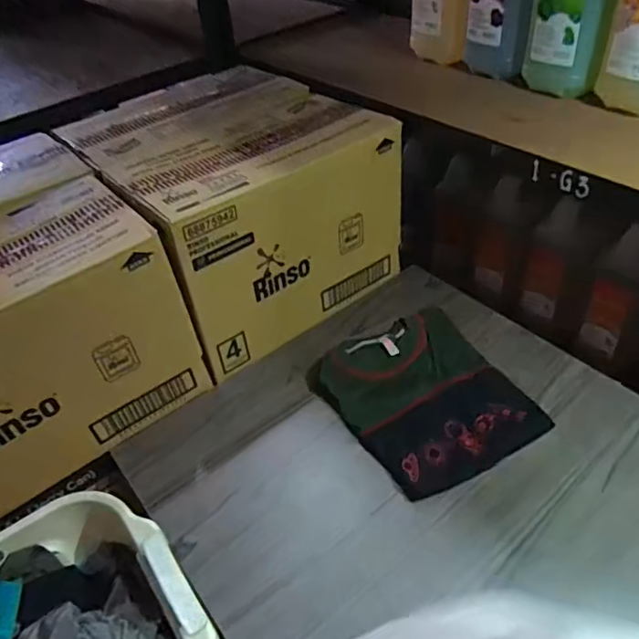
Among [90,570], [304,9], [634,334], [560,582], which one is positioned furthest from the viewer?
[304,9]

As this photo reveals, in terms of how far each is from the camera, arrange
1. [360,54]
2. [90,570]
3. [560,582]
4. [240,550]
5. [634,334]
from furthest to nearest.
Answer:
[360,54] → [634,334] → [90,570] → [240,550] → [560,582]

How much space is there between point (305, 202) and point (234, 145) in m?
0.150

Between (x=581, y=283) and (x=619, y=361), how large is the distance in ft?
0.507

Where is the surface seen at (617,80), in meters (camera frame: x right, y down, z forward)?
(0.414, -0.332, 0.761)

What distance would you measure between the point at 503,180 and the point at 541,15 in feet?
0.931

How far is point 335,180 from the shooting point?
769 millimetres

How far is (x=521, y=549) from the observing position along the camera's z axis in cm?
61.8

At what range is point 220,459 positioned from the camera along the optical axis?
2.435 ft

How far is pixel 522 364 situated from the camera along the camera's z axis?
0.815 meters

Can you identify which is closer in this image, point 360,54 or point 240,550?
point 240,550

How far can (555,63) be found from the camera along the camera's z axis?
2.661ft

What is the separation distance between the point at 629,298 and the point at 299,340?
569mm

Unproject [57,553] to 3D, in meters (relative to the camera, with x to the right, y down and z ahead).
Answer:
(-0.338, 0.302, 0.706)

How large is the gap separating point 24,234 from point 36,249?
4.0 cm

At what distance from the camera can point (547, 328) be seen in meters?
1.077

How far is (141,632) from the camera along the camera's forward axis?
0.617 m

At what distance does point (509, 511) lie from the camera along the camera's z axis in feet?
2.140

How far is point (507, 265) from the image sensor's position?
1113 millimetres

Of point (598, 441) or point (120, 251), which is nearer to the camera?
point (120, 251)

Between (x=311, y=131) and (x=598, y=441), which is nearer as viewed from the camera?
(x=598, y=441)

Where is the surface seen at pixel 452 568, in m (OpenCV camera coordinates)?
(0.147, 0.275, 0.606)

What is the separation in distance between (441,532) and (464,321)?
35.8cm
